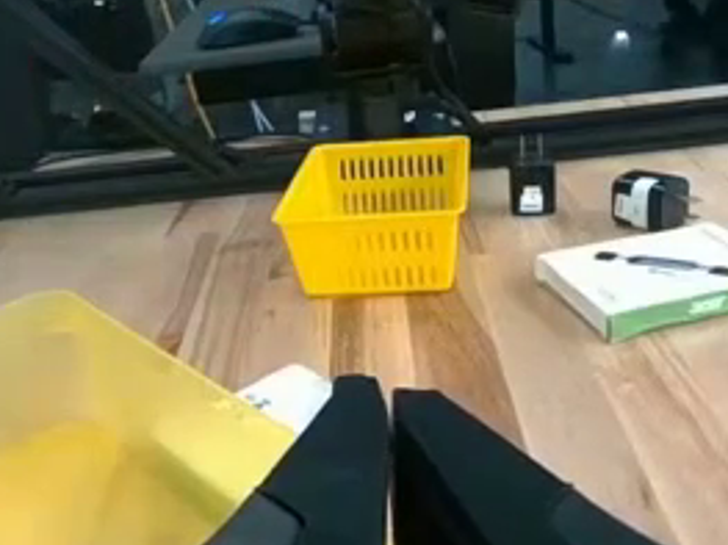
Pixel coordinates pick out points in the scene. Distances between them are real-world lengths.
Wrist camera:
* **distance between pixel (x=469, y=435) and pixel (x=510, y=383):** 14.6 inches
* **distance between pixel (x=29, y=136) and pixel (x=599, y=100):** 21.8 inches
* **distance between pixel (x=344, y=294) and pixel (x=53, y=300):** 7.5 inches
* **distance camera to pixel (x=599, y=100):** 35.8 inches
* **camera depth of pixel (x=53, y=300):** 17.0 inches
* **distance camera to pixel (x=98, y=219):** 29.3 inches
